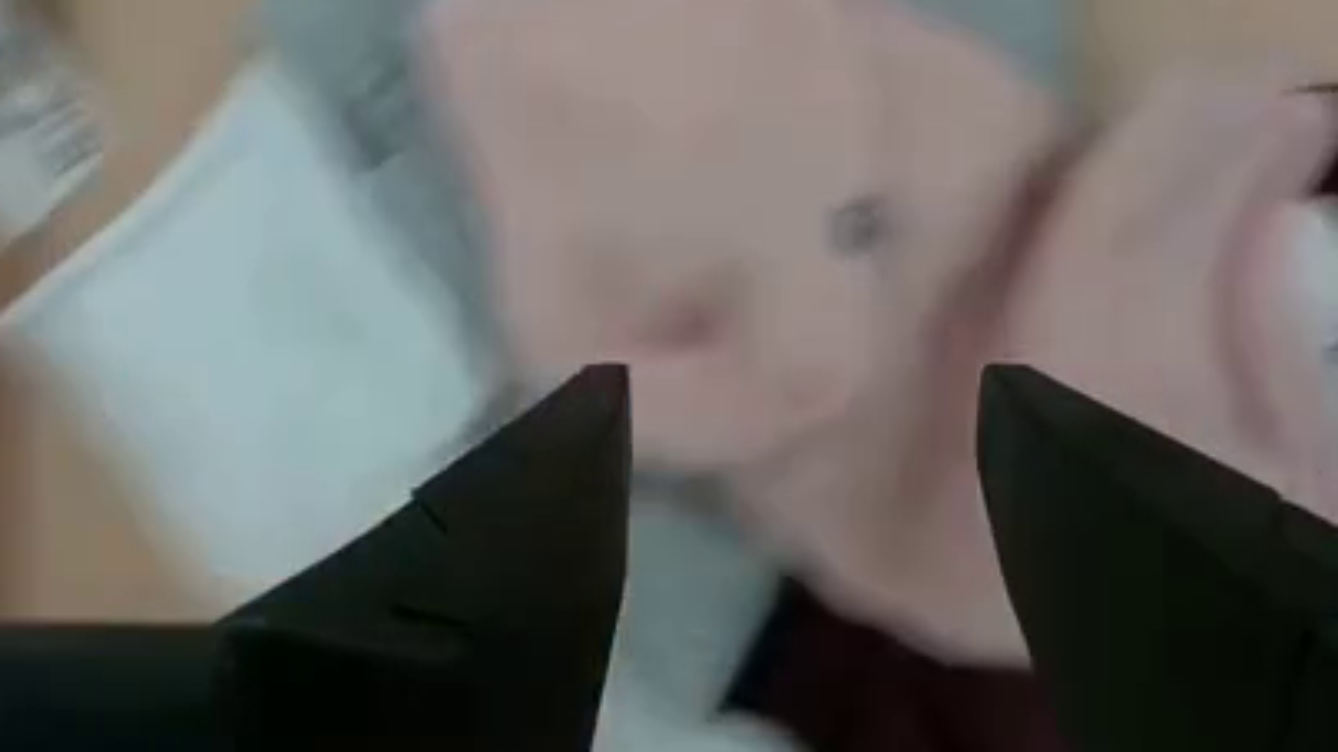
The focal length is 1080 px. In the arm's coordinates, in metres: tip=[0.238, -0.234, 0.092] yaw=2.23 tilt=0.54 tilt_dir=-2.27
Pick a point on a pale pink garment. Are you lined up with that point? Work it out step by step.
Pale pink garment: at (753, 150)
Going straight down, the gripper lands at: (807, 417)
Offset right in the picture: about -0.007 m
Offset up in the picture: about 0.040 m
Picture right, in the arm's axes = (cos(yaw), sin(yaw)) = (cos(2.23), sin(2.23)) = (-0.612, 0.790)
Picture up, in the arm's axes = (-sin(yaw), cos(yaw)) = (-0.790, -0.612)
Move = offset right * picture right + offset up * picture up = -0.007 * (-0.612, 0.790) + 0.040 * (-0.790, -0.612) = (-0.027, -0.030) m
Goal = tip + move = (0.238, -0.234) + (-0.027, -0.030) = (0.211, -0.264) m
Distance to move = sqrt((-0.027)^2 + (-0.030)^2) = 0.040 m
Lined up (within 0.02 m)? 0.040 >= 0.02, so no
